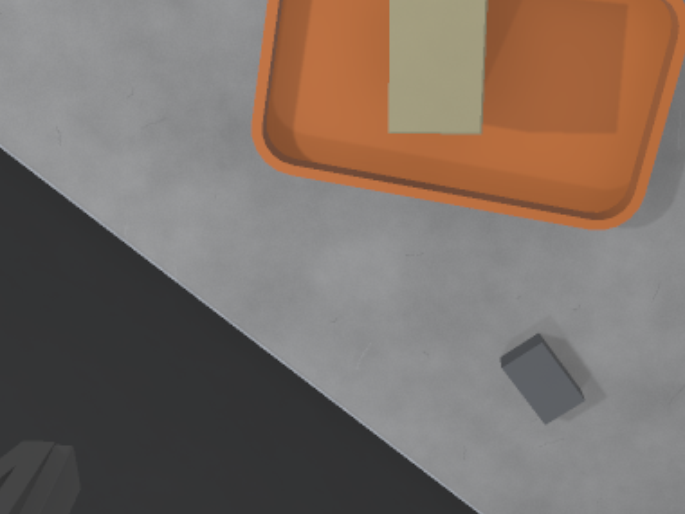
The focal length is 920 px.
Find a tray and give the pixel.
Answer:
(543, 92)

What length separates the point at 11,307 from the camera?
970mm

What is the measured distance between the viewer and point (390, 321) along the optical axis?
0.472 meters

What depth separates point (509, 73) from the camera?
1.389 feet

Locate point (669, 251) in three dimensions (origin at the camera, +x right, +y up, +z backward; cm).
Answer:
(16.2, 0.3, -44.8)

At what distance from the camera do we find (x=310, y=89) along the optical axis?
433 mm

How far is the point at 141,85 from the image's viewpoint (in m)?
0.442

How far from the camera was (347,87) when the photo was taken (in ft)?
1.416

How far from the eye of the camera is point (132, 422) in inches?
37.64

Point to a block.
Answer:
[437, 60]

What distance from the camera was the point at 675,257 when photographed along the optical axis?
0.449m

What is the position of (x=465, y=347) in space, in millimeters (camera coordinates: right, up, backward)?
(64, -46, -474)

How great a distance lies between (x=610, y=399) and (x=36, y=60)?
0.330 metres
